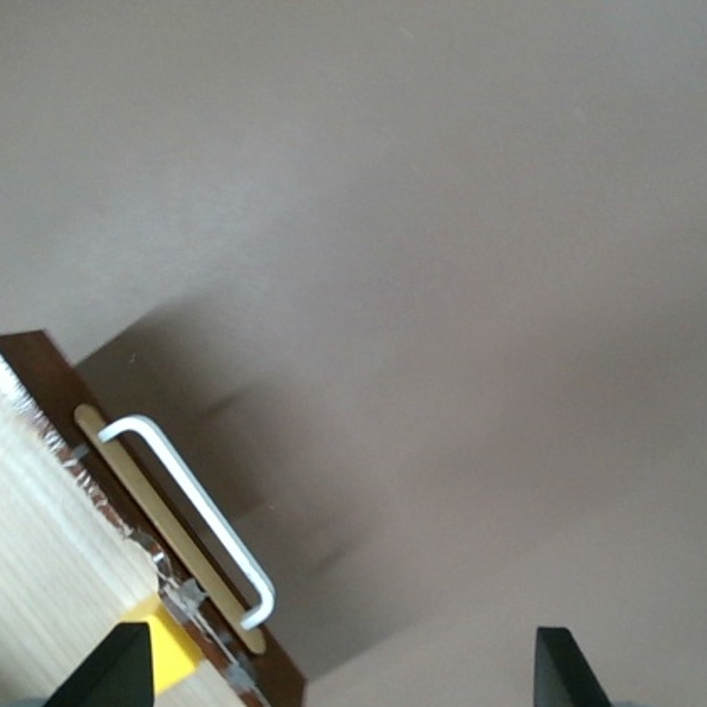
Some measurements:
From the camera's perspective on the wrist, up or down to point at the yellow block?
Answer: Down
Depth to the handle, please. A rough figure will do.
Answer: About 412 millimeters
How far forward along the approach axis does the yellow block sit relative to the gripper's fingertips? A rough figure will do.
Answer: About 252 millimeters
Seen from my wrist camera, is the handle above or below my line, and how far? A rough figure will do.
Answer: 19 millimeters up
